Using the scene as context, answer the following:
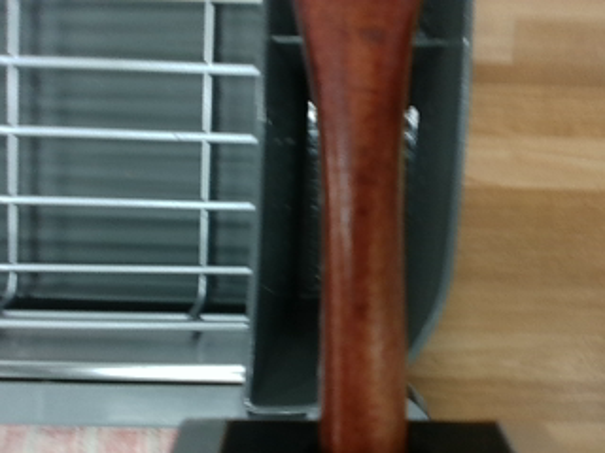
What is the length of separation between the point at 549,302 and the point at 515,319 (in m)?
0.02

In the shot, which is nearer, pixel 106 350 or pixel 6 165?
pixel 106 350

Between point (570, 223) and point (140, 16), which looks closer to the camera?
point (140, 16)

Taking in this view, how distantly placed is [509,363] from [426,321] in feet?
0.62

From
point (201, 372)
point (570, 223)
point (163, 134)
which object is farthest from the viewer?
point (570, 223)

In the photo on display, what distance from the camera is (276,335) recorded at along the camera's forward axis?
204mm

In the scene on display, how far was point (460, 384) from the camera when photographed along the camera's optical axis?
324mm

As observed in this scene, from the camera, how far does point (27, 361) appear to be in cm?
19.4

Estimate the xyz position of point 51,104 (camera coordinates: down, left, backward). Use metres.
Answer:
(-0.056, 0.121, -0.270)

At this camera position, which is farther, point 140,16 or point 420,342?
point 140,16

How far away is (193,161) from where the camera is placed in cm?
27.2

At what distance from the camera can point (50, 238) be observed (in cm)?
27.6

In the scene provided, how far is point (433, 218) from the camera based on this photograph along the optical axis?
0.564 ft

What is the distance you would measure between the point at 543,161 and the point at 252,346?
216 mm

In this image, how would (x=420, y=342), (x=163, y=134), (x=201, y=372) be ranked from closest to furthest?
1. (x=420, y=342)
2. (x=201, y=372)
3. (x=163, y=134)

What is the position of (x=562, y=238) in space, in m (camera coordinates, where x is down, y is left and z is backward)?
(0.007, -0.135, -0.315)

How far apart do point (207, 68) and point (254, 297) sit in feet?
0.44

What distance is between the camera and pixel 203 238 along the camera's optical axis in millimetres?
263

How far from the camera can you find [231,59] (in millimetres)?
266

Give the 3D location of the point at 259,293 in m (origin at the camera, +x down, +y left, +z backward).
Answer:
(0.019, 0.015, -0.164)

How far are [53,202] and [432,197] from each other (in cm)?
17.0

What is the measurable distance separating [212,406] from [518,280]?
192 mm

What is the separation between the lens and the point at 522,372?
1.063 feet
